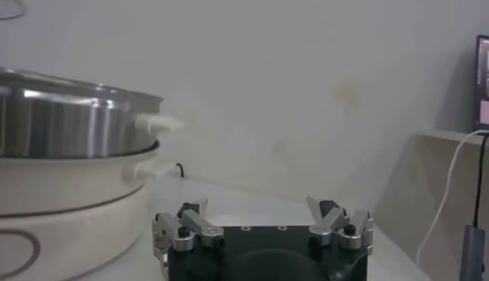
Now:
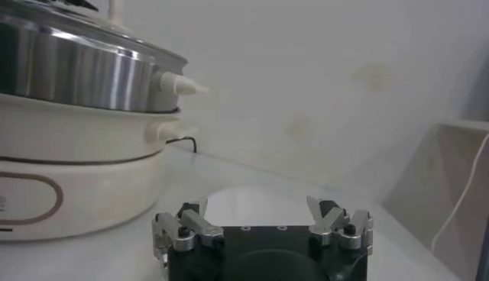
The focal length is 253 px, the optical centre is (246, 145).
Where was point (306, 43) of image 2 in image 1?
[284, 64]
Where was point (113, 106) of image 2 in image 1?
[90, 155]
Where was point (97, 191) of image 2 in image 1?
[77, 236]
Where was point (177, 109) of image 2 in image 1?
[156, 144]
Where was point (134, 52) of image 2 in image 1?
[108, 101]
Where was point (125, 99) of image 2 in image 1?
[102, 146]
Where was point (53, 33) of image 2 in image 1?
[25, 96]
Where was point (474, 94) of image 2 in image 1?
[446, 105]
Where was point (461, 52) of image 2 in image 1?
[429, 67]
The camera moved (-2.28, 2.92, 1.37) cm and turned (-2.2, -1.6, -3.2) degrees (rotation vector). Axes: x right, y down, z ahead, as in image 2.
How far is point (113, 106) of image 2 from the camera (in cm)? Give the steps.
In image 1: (90, 155)
Lens distortion: small
With the camera's turn undone = (90, 155) rotated by (2.2, 1.6, 3.2) degrees = (100, 137)
Parallax in y = 137 − 106 = 31 px
Pixels from centre = 137 − 145 = -8 px
Depth = (focal length × move down − pixels from centre × move ahead) ÷ parallax = (253 × 2.92 − (-8) × 1.37) ÷ 31 = (738.76 − (-10.96)) ÷ 31 = 749.72 ÷ 31 = 24.2 cm
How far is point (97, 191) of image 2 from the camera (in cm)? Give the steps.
In image 1: (77, 236)
Lens distortion: small
With the camera's turn undone = (77, 236) rotated by (2.2, 1.6, 3.2) degrees = (85, 215)
Parallax in y = 215 − 191 = 24 px
Pixels from centre = 215 − 145 = 70 px
Depth = (focal length × move down − pixels from centre × move ahead) ÷ parallax = (253 × 2.92 − 70 × 1.37) ÷ 24 = (738.76 − 95.9) ÷ 24 = 642.86 ÷ 24 = 26.8 cm
